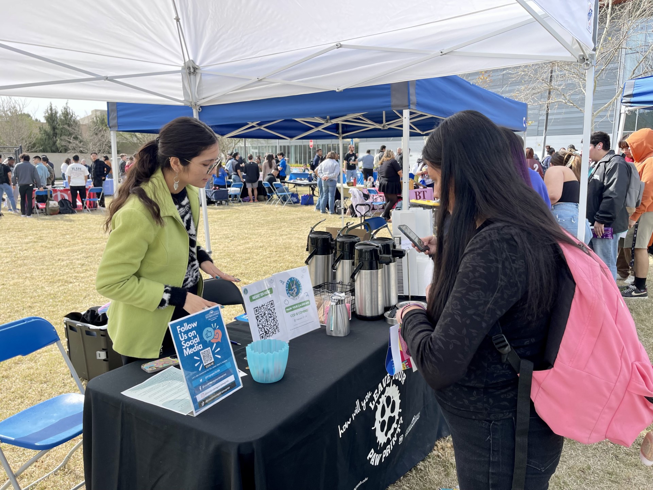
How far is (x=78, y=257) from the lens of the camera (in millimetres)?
6664

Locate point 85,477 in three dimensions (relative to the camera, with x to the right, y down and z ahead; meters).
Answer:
(-0.78, 0.75, 1.39)

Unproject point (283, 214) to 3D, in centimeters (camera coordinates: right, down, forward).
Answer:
(-111, -78, 1106)

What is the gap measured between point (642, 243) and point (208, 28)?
15.8 ft

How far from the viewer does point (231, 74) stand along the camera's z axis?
362 cm

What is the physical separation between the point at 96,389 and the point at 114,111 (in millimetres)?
4147

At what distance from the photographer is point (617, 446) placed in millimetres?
2400

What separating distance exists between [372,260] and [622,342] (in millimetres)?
1027

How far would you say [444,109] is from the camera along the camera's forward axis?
3996 mm

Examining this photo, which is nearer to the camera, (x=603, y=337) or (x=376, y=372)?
(x=603, y=337)

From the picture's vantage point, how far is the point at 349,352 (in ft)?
5.31

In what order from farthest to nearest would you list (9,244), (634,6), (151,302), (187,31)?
1. (634,6)
2. (9,244)
3. (187,31)
4. (151,302)

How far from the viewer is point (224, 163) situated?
22641 mm

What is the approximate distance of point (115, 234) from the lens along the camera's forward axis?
1476mm

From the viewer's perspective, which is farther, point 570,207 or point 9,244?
point 9,244

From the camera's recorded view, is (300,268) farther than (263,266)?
No

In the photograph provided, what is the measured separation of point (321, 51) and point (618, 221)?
3431 millimetres

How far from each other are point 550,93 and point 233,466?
18449 mm

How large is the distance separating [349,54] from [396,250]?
1.82 metres

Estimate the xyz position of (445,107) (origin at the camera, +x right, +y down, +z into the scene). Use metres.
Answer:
(1.12, -1.28, 4.02)

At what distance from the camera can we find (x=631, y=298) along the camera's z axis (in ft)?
15.1

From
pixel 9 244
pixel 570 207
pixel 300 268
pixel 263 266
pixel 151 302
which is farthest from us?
pixel 9 244

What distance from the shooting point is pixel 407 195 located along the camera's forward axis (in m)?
4.00
